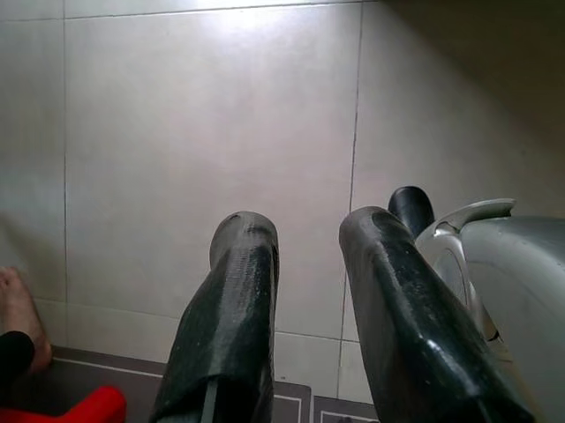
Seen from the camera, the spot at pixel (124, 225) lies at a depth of 0.708 meters.
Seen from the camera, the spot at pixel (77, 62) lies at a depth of 0.717 meters.
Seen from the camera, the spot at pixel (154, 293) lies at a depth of 0.703 meters.
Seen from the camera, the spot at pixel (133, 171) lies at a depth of 0.697 meters.
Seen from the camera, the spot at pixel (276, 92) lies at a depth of 0.636 meters.
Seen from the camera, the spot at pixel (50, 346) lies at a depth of 0.765 meters.
